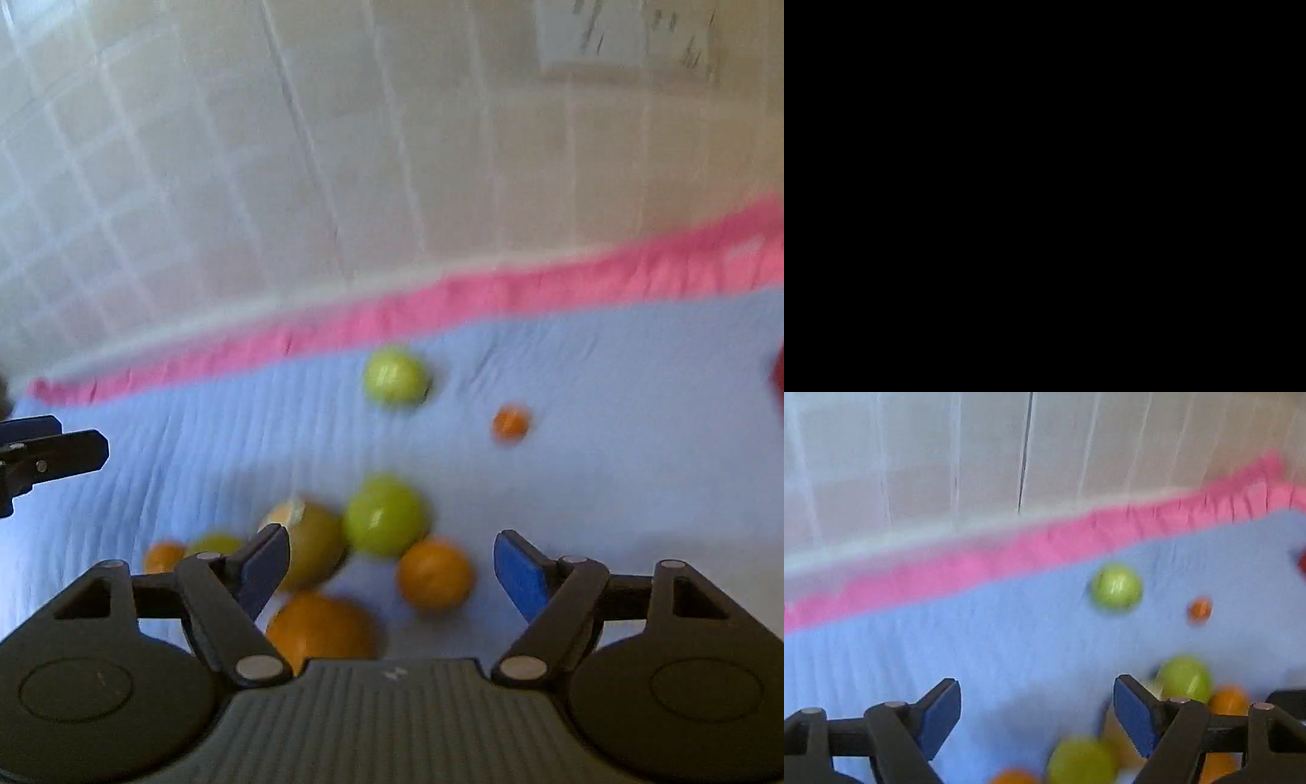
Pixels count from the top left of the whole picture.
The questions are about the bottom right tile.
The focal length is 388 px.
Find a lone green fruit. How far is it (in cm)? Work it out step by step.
Position in the image: (1115, 586)
Opposite edges: (1098, 607), (1134, 572)
Size in the image = sqrt((1134 - 1098)**2 + (607 - 572)**2) = 50 px
Real size ~ 4.8 cm
Depth = focal length * real size / size in the image = 388 * 4.8 / 50 = 37.2 cm
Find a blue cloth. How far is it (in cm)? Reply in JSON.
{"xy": [829, 643], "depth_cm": 29.9}
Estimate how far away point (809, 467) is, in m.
0.29
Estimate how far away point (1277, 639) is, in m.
0.37
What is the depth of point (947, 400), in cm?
31.4
